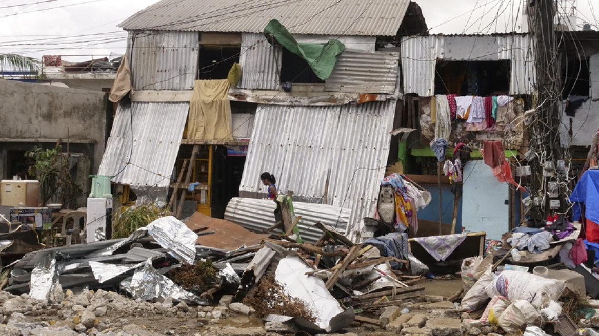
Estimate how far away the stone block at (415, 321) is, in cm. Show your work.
Edges: (404, 323), (424, 325)
Physical size ≈ 25.7 cm
Apparent size = √((424 - 404)² + (325 - 323)²) = 20 px
Focal length ≈ 630 px
Depth = focal length × physical size / apparent size = 630 × 25.7 / 20 = 809.5 cm
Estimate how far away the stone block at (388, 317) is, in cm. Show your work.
Edges: (380, 323), (400, 308)
Physical size ≈ 34.1 cm
Apparent size = √((400 - 380)² + (323 - 308)²) = 25 px
Depth = focal length × physical size / apparent size = 630 × 34.1 / 25 = 859.3 cm
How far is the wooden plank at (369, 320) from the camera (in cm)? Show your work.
Edges: (354, 318), (380, 323)
Physical size ≈ 36.4 cm
Apparent size = √((380 - 354)² + (323 - 318)²) = 26 px
Depth = focal length × physical size / apparent size = 630 × 36.4 / 26 = 882.0 cm
